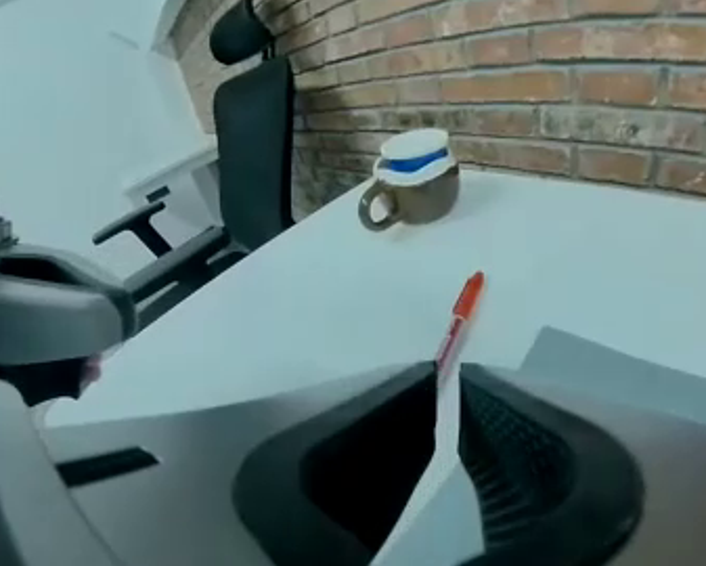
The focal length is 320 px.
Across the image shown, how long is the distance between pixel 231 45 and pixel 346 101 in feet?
1.33

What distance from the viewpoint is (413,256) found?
0.30 metres

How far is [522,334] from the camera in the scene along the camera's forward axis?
0.639ft

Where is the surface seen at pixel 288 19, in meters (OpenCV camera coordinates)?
(-0.221, -0.675, 0.691)

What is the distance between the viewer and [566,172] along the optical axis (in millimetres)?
388

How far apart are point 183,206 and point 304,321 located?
7.152 ft

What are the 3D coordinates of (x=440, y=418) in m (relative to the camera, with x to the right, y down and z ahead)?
(0.048, 0.081, 0.181)

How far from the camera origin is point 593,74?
26.6cm

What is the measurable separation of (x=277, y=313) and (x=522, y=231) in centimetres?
24.7

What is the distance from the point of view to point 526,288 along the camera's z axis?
0.724ft

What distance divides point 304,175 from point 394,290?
3.203 feet

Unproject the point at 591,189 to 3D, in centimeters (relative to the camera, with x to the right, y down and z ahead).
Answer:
(26.2, -9.7, 27.3)

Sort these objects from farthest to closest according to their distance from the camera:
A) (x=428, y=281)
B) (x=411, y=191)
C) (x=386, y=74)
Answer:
(x=386, y=74), (x=411, y=191), (x=428, y=281)

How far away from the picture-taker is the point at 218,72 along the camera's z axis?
1.29 meters

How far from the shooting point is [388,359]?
226mm

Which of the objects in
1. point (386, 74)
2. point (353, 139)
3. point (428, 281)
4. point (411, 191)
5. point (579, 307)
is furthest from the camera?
point (353, 139)

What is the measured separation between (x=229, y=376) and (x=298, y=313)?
79mm

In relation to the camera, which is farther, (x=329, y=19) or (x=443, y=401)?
(x=329, y=19)

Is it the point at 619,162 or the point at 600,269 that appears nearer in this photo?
the point at 600,269

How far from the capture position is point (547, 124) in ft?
1.19

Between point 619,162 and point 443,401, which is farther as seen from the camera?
point 619,162

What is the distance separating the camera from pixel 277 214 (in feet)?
2.55

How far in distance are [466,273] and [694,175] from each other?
0.35 metres
